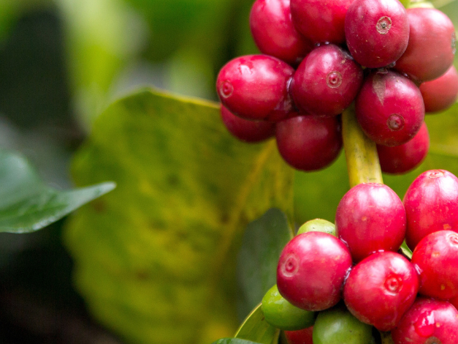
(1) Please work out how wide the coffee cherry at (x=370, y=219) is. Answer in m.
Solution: 0.013 m.
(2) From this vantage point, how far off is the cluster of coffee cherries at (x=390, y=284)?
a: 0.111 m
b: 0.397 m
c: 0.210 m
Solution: c
